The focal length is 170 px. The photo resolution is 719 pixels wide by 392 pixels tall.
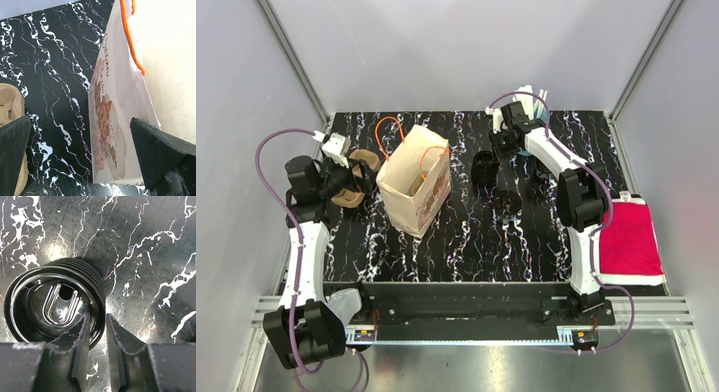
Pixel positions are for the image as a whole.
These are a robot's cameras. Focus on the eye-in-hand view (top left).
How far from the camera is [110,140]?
0.726ft

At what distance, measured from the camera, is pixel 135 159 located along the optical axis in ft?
0.510

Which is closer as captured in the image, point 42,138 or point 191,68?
point 191,68

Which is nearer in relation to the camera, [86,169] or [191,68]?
[191,68]

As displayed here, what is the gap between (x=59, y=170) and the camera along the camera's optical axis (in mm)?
342

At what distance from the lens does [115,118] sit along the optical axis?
0.655 feet

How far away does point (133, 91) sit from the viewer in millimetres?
152

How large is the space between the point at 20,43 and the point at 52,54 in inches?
3.82

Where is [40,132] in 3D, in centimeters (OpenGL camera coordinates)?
(-12.7, -7.5, -36.8)

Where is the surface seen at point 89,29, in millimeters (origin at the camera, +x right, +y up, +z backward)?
(-29, 210, -535)

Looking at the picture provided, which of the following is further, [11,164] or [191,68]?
[191,68]

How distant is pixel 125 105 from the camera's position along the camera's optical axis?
0.172 m

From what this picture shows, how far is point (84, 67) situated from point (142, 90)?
34.5 centimetres

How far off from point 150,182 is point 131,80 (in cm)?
8.1

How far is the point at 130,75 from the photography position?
15.6 cm

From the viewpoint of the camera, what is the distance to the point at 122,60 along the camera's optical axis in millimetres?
175
